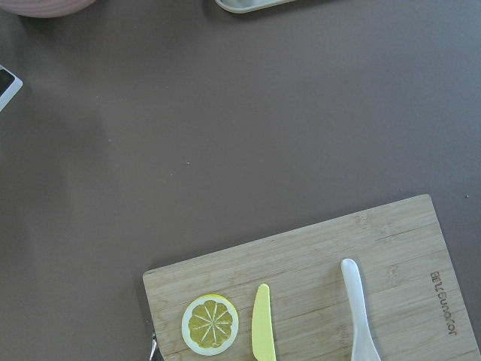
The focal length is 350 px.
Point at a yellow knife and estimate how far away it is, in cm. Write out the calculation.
Position in the image: (263, 338)
Edge pixels: (252, 323), (271, 322)
Size in the image = √((271 - 252)² + (323 - 322)²) = 19 px
Real size ≈ 1.9 cm
Distance from the camera = focal length × real size / size in the image = 350 × 1.9 / 19 = 35.0 cm
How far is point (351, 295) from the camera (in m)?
0.363
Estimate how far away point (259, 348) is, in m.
0.356
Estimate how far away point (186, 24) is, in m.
0.420
